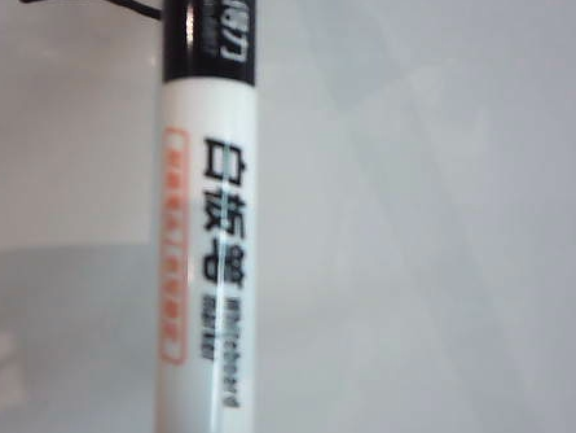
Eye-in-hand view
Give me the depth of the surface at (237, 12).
10 cm.
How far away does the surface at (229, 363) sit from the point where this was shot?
9 cm.
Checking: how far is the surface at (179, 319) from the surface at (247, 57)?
4 cm.
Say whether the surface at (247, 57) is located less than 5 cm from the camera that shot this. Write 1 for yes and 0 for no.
0
